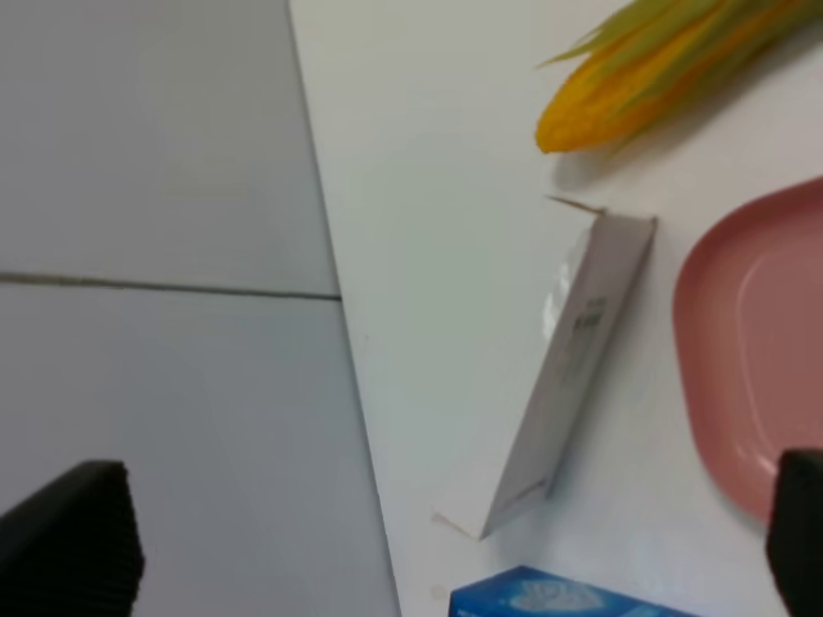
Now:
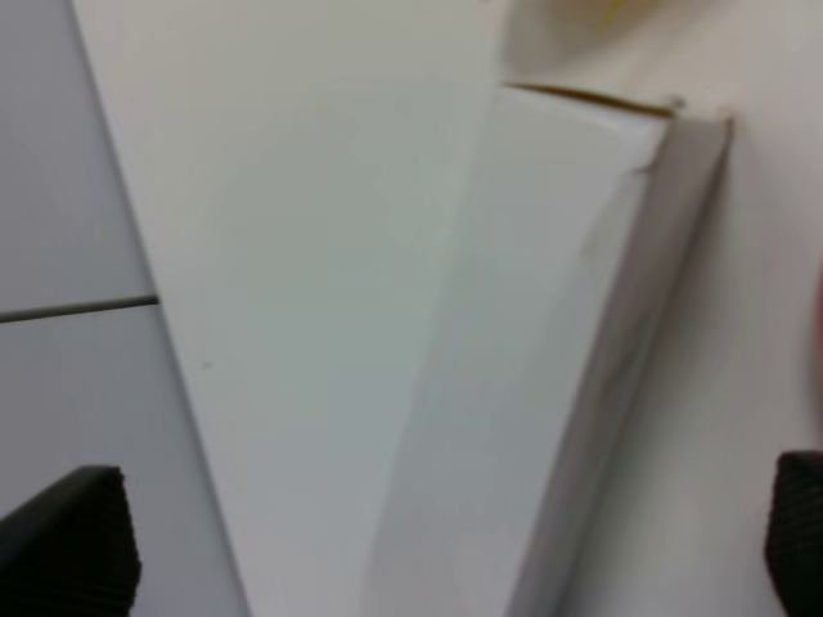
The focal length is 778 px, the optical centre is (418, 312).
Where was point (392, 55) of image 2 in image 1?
[496, 171]
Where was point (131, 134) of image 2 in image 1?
[332, 199]
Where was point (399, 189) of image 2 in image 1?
[492, 242]
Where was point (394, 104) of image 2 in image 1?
[494, 196]
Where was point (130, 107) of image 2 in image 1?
[333, 183]
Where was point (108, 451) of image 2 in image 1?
[307, 379]
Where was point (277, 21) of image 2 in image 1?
[433, 144]
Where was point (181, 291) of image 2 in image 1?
[352, 294]
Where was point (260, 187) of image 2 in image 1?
[411, 235]
